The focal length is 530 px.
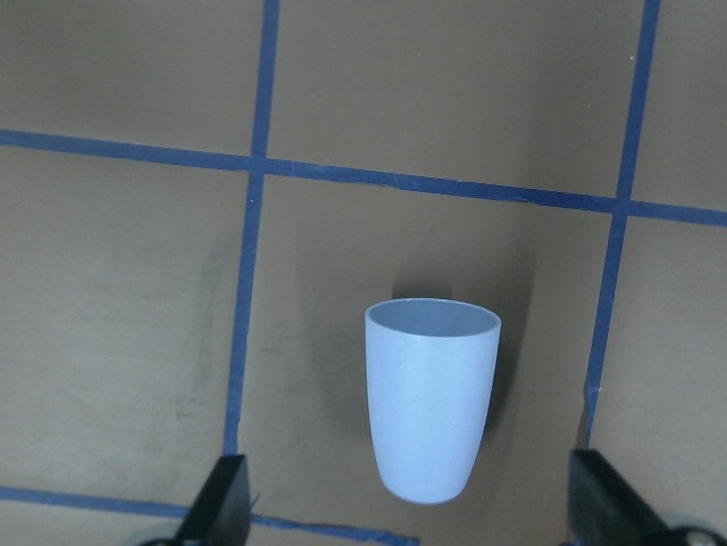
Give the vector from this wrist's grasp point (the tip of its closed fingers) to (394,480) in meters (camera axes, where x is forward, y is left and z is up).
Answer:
(0.145, -0.005, -0.061)

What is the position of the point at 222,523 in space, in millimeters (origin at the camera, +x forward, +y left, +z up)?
(119, 32, -56)

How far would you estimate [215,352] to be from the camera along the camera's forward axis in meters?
0.348

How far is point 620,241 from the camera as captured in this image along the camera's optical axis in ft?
1.125

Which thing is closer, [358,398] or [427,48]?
[427,48]

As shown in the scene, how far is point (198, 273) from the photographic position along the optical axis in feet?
1.122

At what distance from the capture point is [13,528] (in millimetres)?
361

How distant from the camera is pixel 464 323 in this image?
0.329 metres

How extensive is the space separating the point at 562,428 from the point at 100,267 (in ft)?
1.064

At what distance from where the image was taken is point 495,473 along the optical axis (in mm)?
361

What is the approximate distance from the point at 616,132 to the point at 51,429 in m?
0.419

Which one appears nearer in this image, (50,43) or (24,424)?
(50,43)

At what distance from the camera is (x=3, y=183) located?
334 millimetres

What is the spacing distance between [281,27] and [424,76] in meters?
0.093

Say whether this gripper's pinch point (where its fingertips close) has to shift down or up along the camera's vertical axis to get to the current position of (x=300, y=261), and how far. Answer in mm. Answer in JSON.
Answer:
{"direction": "up", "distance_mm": 67}

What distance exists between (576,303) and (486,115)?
13.5 cm

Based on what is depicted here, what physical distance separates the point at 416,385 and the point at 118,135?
23.9cm

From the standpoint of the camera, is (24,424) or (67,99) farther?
(24,424)

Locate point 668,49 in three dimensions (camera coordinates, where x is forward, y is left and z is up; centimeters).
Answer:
(32.8, -19.0, 14.1)

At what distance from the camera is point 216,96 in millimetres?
329

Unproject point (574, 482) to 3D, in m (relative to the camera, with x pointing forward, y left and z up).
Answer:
(0.142, -0.056, -0.056)

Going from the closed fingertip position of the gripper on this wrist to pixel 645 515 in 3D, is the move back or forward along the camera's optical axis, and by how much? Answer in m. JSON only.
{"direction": "back", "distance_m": 0.049}

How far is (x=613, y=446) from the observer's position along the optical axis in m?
0.359

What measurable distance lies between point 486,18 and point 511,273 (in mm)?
160

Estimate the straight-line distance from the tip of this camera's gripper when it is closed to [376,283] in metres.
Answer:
0.191
